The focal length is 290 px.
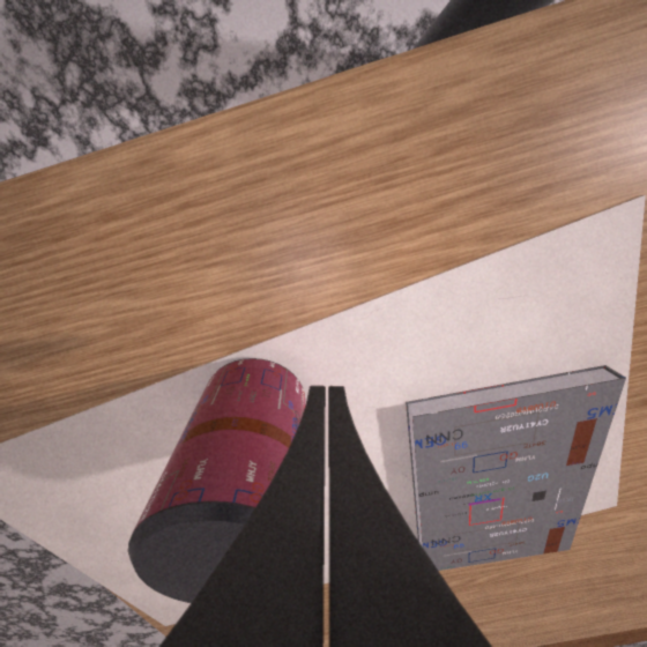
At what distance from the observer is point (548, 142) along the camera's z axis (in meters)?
0.159

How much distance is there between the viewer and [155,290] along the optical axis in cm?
18.4

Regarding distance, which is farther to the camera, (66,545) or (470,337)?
(66,545)

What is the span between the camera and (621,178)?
0.552 ft

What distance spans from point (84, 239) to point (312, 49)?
2.579 ft

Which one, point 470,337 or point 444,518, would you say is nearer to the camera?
point 470,337

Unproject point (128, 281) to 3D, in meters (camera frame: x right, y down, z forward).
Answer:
(-0.121, -0.026, 0.180)

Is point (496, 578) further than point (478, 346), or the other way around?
point (496, 578)

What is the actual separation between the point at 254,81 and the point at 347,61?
225 mm

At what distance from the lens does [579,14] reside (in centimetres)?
13.6

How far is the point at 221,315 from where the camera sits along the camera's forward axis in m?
0.193

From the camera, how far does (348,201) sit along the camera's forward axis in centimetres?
16.6

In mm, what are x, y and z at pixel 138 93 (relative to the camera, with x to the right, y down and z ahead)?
(-444, -552, 694)

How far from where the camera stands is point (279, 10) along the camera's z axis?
0.644 meters

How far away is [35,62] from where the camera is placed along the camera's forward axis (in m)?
0.661

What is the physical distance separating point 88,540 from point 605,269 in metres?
0.499

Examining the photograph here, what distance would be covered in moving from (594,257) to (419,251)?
114 millimetres

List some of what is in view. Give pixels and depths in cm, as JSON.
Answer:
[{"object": "book", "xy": [508, 465], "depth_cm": 24.4}, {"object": "can", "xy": [216, 475], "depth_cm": 12.0}]
